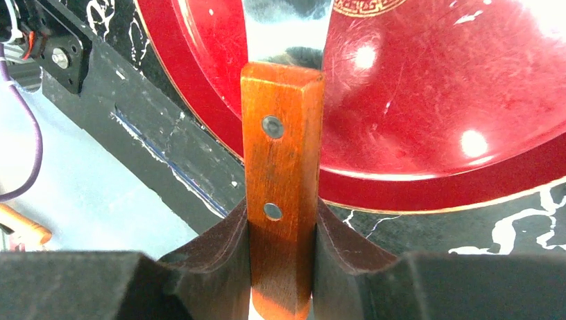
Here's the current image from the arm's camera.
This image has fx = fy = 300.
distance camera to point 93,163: 0.369 meters
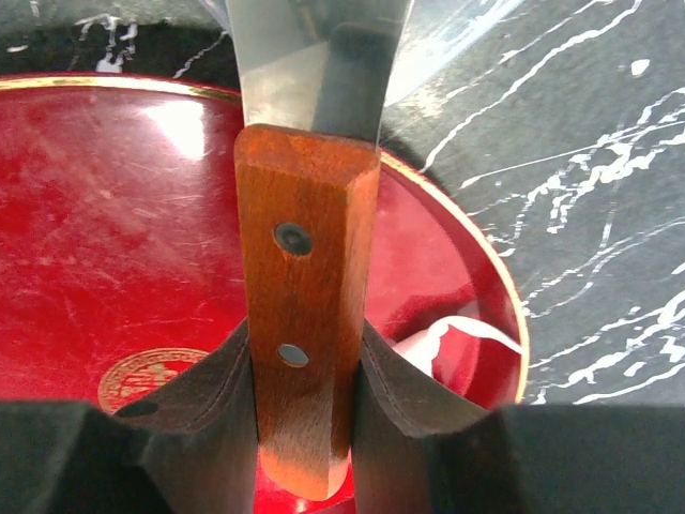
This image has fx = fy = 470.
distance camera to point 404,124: 0.152 meters
